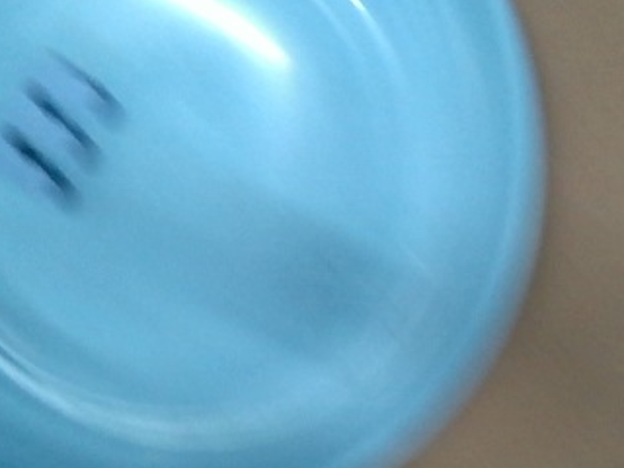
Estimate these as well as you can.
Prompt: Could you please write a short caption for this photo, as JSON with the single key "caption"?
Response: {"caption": "A blurry close-up of a shiny, round blue dish with dark strokes at the left, on a tan surface"}

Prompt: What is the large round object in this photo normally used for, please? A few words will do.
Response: Holding or serving food

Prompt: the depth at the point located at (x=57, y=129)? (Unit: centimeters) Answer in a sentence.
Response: Relative to the camera, the point located at (x=57, y=129) sits at a depth of 21.6 cm.

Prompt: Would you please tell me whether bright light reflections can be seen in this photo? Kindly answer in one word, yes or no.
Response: Yes

